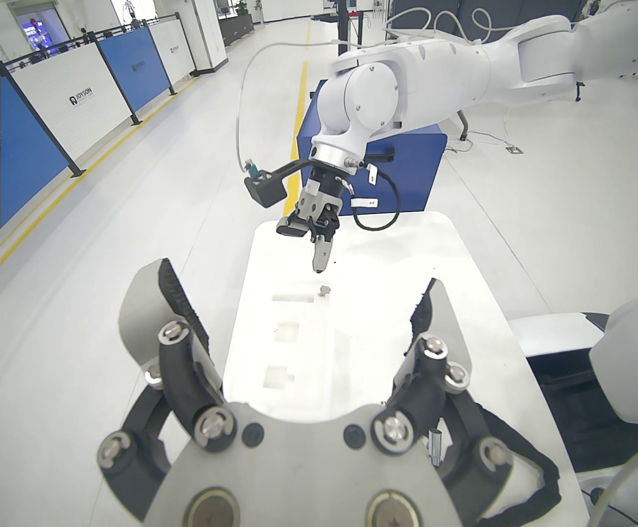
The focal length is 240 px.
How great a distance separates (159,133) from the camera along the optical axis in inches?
122.05

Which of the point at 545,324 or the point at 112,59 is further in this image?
the point at 112,59

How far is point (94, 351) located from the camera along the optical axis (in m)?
1.196

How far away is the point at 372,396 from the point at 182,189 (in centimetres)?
230.4

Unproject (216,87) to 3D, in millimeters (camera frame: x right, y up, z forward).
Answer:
(-1635, 3336, 4259)

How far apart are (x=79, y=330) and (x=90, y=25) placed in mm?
4898

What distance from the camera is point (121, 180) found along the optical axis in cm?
236.4

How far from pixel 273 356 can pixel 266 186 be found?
1.061 feet

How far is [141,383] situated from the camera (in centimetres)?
107.2

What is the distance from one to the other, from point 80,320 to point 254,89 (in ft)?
13.619

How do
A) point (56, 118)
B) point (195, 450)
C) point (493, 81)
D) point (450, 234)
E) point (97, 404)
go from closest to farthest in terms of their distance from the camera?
1. point (195, 450)
2. point (493, 81)
3. point (450, 234)
4. point (97, 404)
5. point (56, 118)

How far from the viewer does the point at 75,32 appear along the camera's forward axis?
2.927 meters

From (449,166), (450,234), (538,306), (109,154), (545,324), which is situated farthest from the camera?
(109,154)

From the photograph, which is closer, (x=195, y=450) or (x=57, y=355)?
(x=195, y=450)

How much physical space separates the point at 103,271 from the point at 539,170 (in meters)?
3.434

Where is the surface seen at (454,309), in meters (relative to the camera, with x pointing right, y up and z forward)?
(0.334, -0.093, 0.523)

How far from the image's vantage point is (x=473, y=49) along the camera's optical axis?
30.9 centimetres

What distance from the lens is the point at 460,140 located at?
2247mm

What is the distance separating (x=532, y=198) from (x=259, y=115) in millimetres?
3073

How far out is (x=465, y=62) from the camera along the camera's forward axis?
305 mm

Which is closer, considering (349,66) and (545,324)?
(349,66)

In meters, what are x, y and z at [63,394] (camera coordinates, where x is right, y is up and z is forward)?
(-1.171, -0.609, 1.056)

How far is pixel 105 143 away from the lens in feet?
9.996
